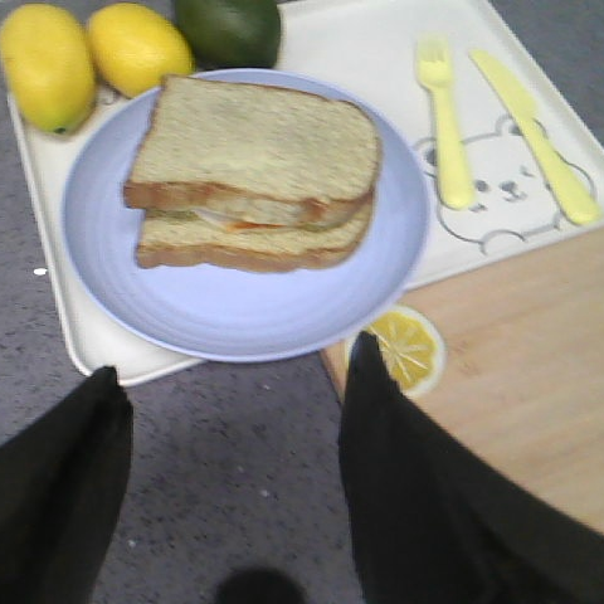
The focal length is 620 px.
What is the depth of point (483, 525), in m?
0.071
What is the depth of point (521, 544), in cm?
6.7
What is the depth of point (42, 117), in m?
0.412
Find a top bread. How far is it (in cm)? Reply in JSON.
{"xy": [256, 154], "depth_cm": 35.2}
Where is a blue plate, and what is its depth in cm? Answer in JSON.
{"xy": [203, 311], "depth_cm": 37.9}
